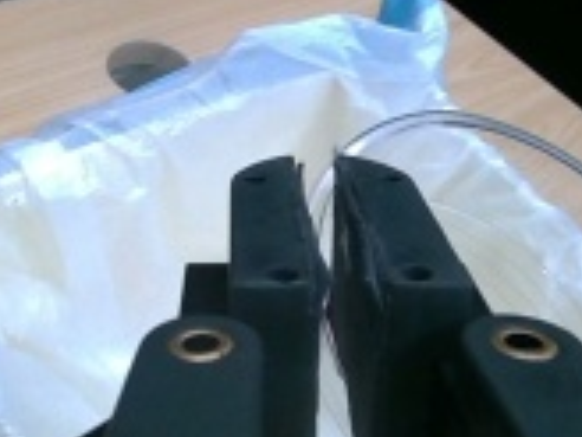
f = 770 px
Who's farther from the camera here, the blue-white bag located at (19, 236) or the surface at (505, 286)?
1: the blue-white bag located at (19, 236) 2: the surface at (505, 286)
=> 2
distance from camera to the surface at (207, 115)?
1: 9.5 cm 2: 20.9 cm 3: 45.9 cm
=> 2
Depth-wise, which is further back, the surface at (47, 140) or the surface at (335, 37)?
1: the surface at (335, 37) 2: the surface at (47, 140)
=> 1
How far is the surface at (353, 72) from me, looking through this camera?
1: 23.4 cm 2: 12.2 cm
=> 1
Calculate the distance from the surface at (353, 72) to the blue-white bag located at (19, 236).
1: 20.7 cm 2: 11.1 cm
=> 2
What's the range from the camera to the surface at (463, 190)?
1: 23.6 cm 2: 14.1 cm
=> 1
